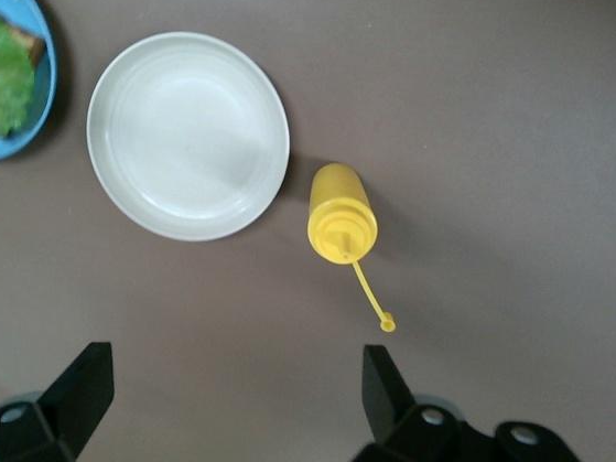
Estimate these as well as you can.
For the fingers to line up with the yellow squeeze bottle, the hand should shift 0.059 m right.
Along the tool axis, the yellow squeeze bottle sits beyond the tool tip by 0.119 m.
To bring the jaws onto the yellow squeeze bottle vertically in the wrist view, the gripper should travel 0.029 m up.
